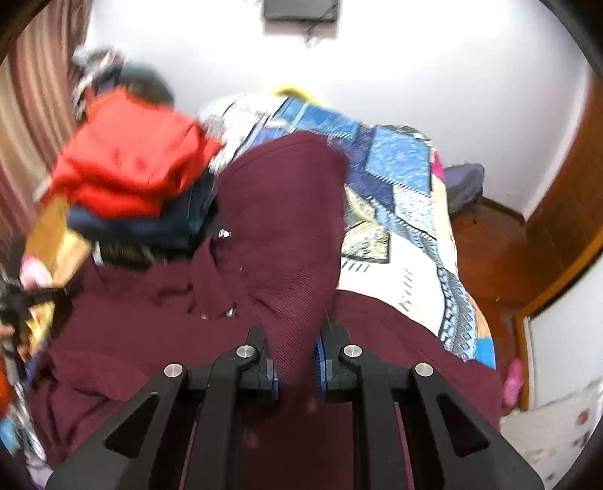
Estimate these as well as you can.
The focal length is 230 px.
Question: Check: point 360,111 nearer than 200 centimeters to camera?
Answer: yes

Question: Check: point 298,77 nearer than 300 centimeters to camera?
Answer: yes

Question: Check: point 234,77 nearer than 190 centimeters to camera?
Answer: yes

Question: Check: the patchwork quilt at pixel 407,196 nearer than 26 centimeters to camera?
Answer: no

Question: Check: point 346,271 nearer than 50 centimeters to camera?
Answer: yes

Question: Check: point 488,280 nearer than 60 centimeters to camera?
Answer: no

